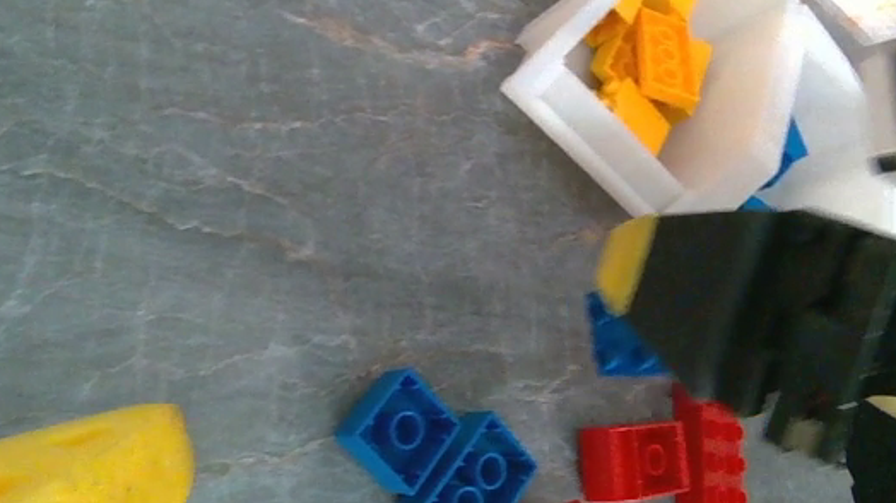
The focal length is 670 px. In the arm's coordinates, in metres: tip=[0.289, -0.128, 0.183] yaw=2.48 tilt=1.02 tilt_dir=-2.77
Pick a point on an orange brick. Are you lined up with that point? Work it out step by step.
Orange brick: pixel (664, 55)
Where the gripper would land if lowered straight down: (185, 443)
Error right in the image ≈ 0.215 m
Error up in the image ≈ 0.207 m
Image right, in the arm's axes = (cos(yaw), sin(yaw)) = (cos(2.48), sin(2.48)) = (-0.789, 0.614)
Image up, in the arm's axes = (-sin(yaw), cos(yaw)) = (-0.614, -0.789)
Move = error right * image right + error up * image up = 0.215 * (-0.789, 0.614) + 0.207 * (-0.614, -0.789) = (-0.297, -0.031) m
Goal = tip + move = (0.289, -0.128) + (-0.297, -0.031) = (-0.008, -0.159) m
Length of the move = sqrt((-0.297)^2 + (-0.031)^2) = 0.299 m
Lined up (within 0.02 m)? 0.299 >= 0.02, so no
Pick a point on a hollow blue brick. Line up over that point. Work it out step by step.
Hollow blue brick: pixel (623, 355)
Where the gripper would land if lowered straight down: (185, 443)
Error right in the image ≈ 0.163 m
Error up in the image ≈ 0.036 m
Image right, in the arm's axes = (cos(yaw), sin(yaw)) = (cos(2.48), sin(2.48)) = (-0.789, 0.614)
Image up, in the arm's axes = (-sin(yaw), cos(yaw)) = (-0.614, -0.789)
Move = error right * image right + error up * image up = 0.163 * (-0.789, 0.614) + 0.036 * (-0.614, -0.789) = (-0.151, 0.072) m
Goal = tip + move = (0.289, -0.128) + (-0.151, 0.072) = (0.138, -0.056) m
Length of the move = sqrt((-0.151)^2 + 0.072^2) = 0.167 m
Lined up before the move (within 0.02 m)? 0.167 >= 0.02, so no
